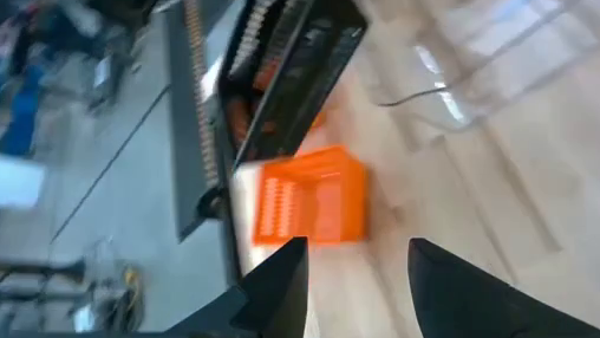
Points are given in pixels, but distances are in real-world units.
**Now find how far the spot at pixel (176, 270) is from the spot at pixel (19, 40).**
3.09 m

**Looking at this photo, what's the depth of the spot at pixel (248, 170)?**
0.65 m

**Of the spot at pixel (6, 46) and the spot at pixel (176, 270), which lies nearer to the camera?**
the spot at pixel (176, 270)

